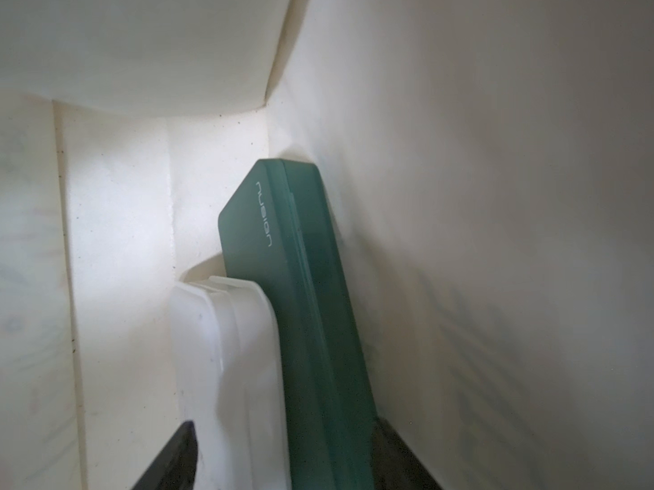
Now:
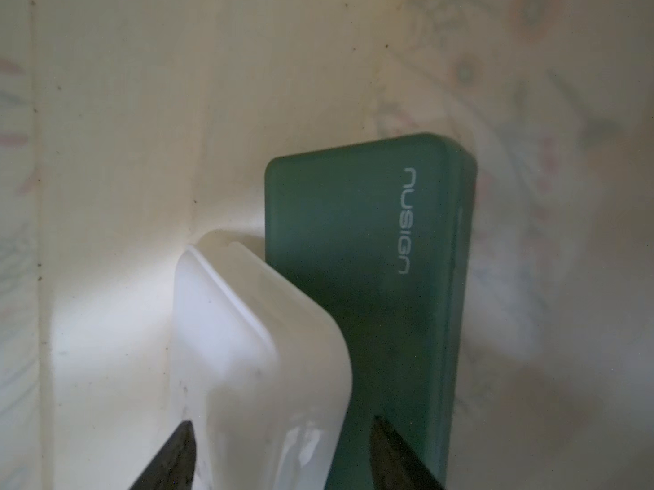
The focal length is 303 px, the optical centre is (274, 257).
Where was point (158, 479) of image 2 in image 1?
on the gripper
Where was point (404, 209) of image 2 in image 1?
moved
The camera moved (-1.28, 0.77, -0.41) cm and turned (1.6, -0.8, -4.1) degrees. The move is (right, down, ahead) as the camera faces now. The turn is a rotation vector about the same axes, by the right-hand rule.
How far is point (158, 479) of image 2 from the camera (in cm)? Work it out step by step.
Same point in image 1: it moves with the camera, so can't triangulate
Depth by eye ≈ 7.0 cm
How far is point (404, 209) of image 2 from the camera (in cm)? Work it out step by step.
Same point in image 1: it moved, so can't triangulate
Depth by eye ≈ 9.8 cm
